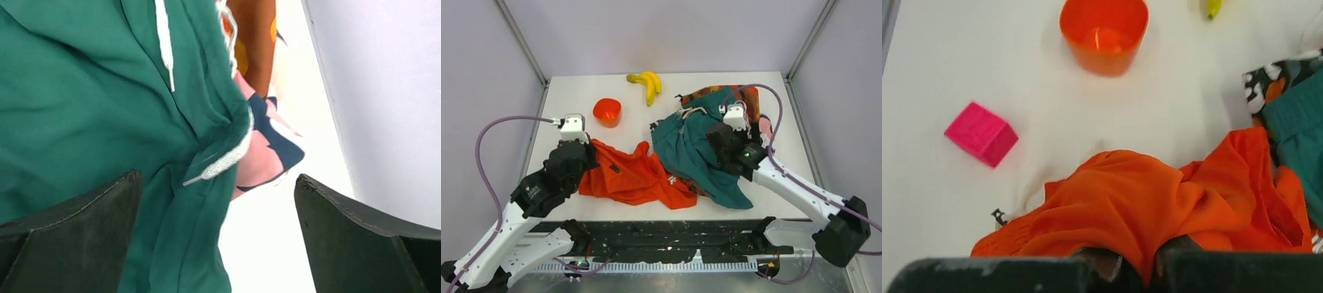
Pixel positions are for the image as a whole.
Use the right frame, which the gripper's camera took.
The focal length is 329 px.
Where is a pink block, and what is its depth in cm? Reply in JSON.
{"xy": [981, 133], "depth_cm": 37.8}
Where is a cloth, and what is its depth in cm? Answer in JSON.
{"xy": [1149, 205], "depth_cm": 11.2}
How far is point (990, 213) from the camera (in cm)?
40.4
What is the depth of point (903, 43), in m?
0.469
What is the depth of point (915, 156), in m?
0.418
